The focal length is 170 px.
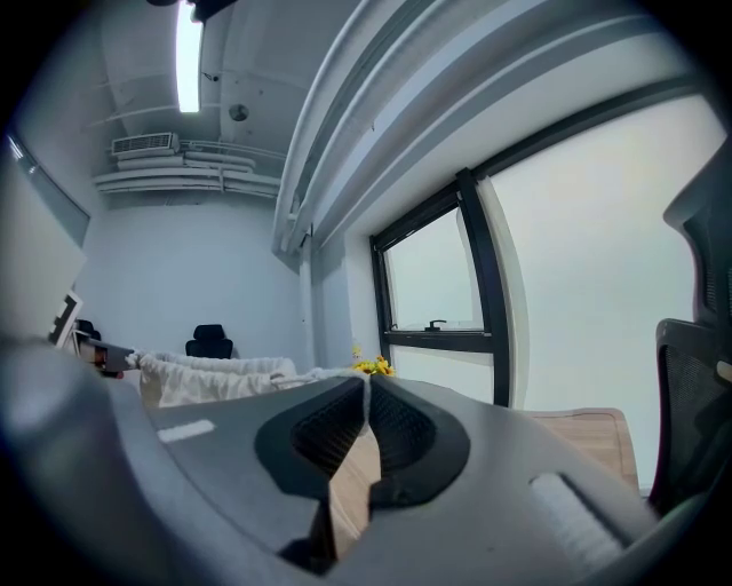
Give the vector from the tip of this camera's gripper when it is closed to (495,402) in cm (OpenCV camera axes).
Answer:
(59.8, 47.1, 50.7)

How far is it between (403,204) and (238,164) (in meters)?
2.015

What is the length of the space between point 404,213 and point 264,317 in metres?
1.848

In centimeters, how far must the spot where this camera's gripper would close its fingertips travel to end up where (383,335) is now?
132.5

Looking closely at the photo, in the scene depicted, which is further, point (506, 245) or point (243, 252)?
point (243, 252)

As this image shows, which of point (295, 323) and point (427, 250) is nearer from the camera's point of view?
point (427, 250)

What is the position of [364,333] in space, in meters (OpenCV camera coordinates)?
(-0.038, 0.339, 1.323)

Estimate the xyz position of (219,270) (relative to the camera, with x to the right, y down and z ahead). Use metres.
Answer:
(-1.748, -0.228, 1.634)

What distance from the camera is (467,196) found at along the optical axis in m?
0.742

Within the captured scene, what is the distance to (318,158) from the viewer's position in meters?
1.781

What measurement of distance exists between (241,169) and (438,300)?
2.431 m

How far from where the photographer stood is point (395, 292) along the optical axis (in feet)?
4.555

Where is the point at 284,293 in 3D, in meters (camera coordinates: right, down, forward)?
(-1.053, 0.042, 2.014)

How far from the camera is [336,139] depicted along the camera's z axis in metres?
0.721

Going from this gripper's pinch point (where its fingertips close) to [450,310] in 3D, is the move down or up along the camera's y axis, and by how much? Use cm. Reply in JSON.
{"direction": "down", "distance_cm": 7.0}

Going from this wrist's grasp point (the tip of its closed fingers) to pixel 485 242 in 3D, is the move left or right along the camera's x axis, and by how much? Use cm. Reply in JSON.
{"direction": "right", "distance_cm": 53.8}

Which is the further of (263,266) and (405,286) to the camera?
(263,266)

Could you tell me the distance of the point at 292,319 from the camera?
200.6 cm

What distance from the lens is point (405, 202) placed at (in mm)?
1033

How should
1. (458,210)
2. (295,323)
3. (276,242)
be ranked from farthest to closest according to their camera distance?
(295,323) > (276,242) > (458,210)

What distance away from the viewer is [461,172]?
29.36 inches

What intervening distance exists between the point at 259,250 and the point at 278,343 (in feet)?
3.884

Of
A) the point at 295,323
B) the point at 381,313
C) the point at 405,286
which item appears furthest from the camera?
the point at 295,323

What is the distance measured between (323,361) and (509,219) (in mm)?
2008

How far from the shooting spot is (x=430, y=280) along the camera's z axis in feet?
3.554

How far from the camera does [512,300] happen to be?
666mm

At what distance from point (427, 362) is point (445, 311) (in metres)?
0.373
